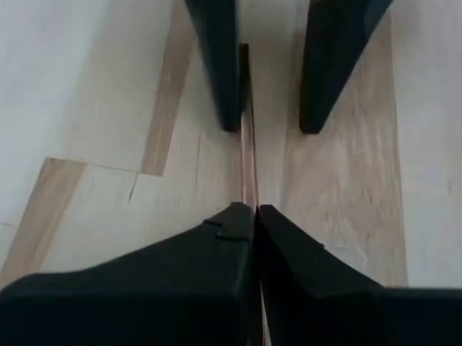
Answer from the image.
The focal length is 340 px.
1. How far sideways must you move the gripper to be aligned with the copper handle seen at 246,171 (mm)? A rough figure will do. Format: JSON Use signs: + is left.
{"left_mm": 2}
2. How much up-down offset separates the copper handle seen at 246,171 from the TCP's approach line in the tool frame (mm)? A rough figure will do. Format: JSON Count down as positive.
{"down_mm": -14}
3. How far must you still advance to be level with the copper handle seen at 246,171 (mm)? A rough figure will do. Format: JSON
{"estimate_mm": 7}
